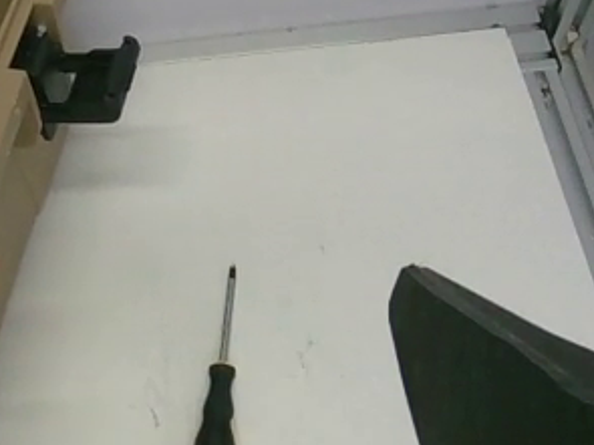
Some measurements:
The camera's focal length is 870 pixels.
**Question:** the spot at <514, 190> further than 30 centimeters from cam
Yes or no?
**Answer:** Yes.

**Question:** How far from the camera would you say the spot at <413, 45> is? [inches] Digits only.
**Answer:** 28

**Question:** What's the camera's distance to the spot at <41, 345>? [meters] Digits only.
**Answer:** 0.57

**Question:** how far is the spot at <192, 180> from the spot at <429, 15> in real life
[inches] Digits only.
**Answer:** 9

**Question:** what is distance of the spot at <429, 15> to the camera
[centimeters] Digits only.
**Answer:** 71

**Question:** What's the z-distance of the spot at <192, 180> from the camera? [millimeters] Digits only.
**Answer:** 633

